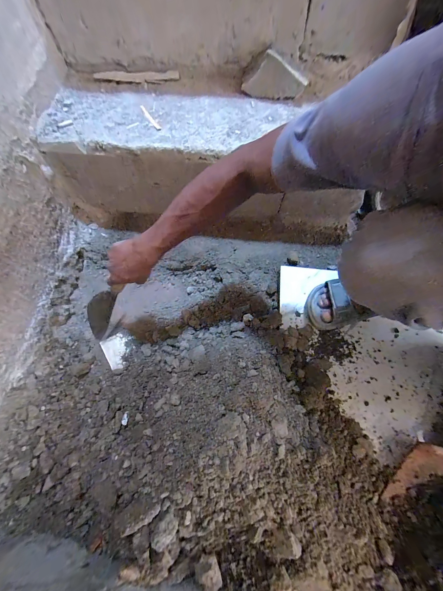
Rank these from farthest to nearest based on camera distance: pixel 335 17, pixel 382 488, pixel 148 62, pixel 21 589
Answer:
pixel 148 62
pixel 335 17
pixel 382 488
pixel 21 589

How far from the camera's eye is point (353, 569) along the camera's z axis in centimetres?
36.1

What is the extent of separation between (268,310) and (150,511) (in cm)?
45.4

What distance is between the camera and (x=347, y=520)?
37.7 cm

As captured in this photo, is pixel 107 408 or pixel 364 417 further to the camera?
pixel 107 408

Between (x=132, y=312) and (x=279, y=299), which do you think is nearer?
(x=279, y=299)

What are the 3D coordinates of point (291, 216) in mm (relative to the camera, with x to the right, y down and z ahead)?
(203, -230, 666)

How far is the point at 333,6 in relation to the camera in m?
0.46

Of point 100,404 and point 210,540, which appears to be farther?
point 100,404

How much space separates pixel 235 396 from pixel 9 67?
0.79 metres

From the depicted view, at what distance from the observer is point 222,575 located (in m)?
0.36

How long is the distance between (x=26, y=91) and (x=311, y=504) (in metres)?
0.98

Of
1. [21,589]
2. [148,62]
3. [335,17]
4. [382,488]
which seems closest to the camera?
[21,589]

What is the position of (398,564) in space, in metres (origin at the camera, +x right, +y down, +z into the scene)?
(0.282, 0.429, 0.367)

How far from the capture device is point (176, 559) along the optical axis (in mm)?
375

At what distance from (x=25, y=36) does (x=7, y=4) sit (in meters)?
0.04

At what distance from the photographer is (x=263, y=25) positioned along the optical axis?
19.95 inches

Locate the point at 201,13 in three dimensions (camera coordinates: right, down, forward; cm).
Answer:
(-4.2, -60.0, 48.9)

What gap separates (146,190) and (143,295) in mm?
294

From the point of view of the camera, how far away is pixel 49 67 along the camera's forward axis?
0.54 meters

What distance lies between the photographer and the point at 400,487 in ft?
1.38

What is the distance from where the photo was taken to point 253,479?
14.58 inches

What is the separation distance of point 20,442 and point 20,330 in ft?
0.78
